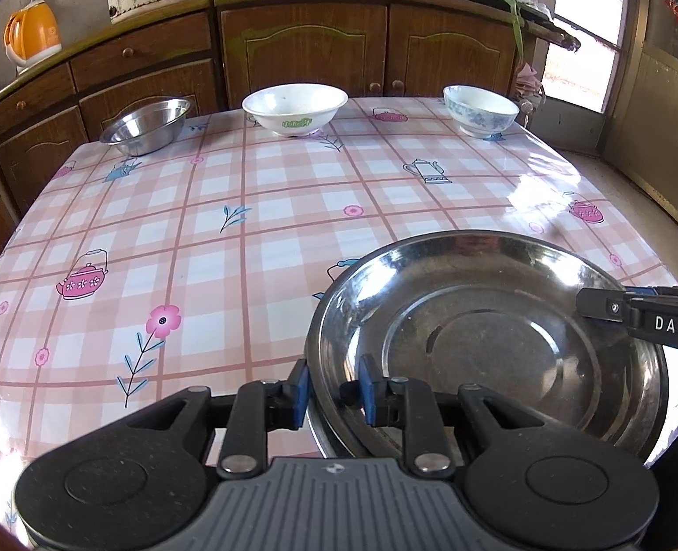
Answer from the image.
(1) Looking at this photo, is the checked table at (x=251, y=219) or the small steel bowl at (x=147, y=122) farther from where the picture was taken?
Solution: The small steel bowl
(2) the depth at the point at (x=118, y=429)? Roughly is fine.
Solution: 61 millimetres
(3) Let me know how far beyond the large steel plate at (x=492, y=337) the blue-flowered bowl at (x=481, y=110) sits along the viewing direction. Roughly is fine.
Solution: 227 millimetres
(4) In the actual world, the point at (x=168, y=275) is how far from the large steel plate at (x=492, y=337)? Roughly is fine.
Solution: 265 millimetres
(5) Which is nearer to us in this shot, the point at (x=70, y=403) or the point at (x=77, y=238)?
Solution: The point at (x=70, y=403)
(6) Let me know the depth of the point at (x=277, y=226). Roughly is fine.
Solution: 308 millimetres
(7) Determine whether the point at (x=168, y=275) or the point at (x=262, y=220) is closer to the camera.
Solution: The point at (x=168, y=275)
